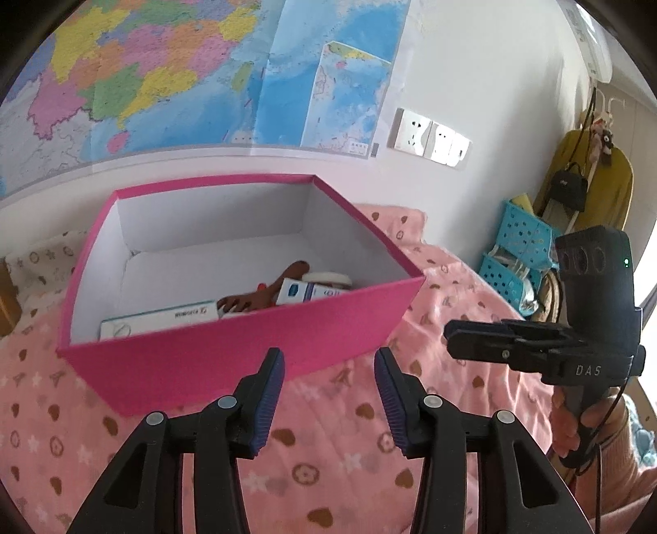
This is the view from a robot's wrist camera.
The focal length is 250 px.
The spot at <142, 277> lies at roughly 26 centimetres from the camera.
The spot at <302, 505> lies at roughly 14 centimetres from the camera.
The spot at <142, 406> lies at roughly 15 centimetres from the camera.
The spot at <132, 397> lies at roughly 14 centimetres from the camera.
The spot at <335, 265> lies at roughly 35 centimetres from the camera.
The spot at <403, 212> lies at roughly 51 centimetres from the camera.
